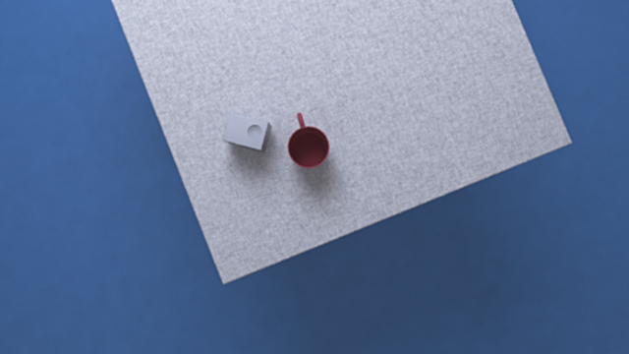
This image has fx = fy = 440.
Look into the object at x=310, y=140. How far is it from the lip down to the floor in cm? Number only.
7

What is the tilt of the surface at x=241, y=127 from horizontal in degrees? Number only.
0

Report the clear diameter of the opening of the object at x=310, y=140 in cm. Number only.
8

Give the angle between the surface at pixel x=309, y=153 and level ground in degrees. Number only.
0

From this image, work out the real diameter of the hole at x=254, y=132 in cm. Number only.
3

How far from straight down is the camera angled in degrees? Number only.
2

